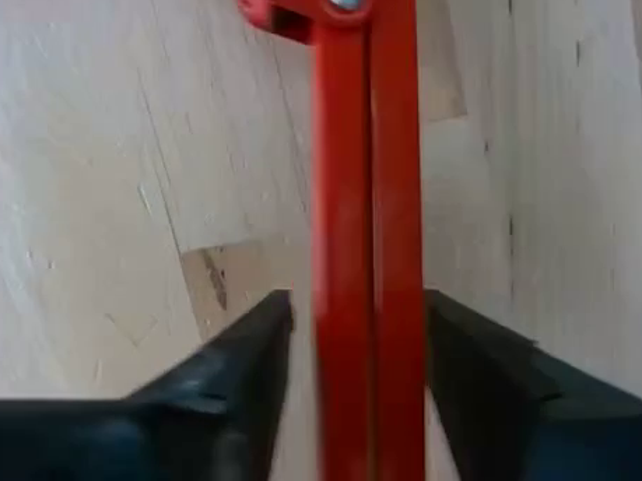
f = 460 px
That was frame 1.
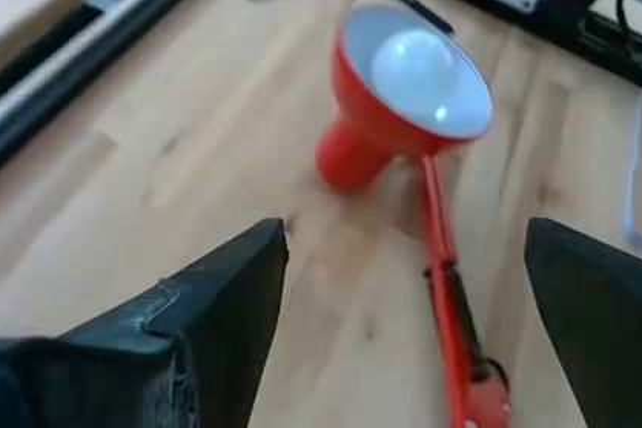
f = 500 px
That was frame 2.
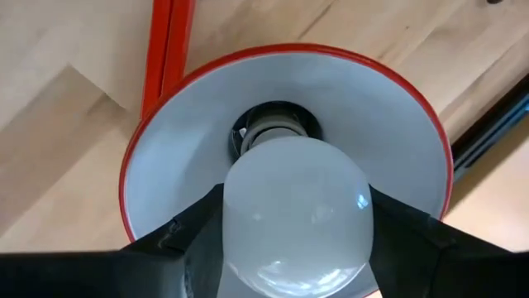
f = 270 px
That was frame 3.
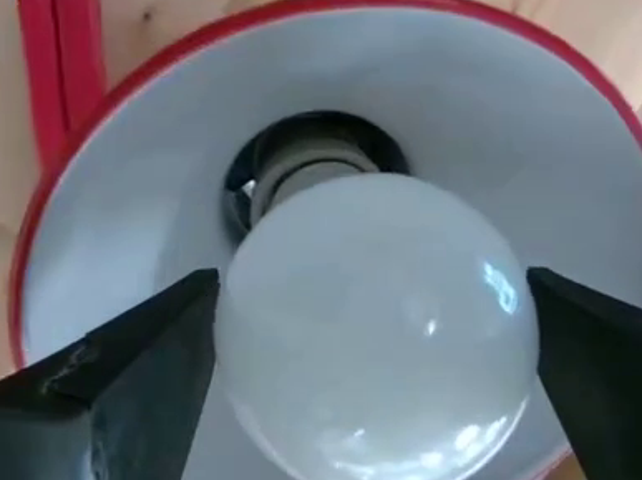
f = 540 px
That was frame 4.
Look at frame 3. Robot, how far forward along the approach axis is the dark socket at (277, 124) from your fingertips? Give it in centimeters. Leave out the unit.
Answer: 2.0
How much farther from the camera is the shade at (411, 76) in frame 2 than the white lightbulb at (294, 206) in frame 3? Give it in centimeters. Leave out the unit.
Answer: 23.6
